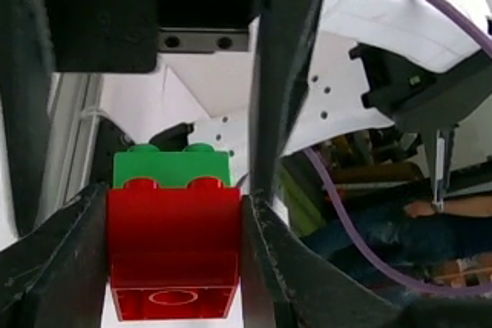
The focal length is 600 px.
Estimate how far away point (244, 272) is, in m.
0.12
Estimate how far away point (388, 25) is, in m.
0.39
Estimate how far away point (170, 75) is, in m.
0.94
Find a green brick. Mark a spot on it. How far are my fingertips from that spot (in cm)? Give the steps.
Where the fingertips would meet: pixel (173, 206), depth ~ 14.9 cm
Green brick: pixel (172, 167), depth ~ 16.1 cm
Forward = object depth - fingertip depth = 16.1 - 14.9 = 1.2 cm
Right of the fingertips ~ -0.1 cm
Down from the fingertips ~ -0.9 cm
Total distance = sqrt(forward**2 + right**2 + down**2) = sqrt(1.2**2 + (-0.1)**2 + (-0.9)**2) = 1.5 cm
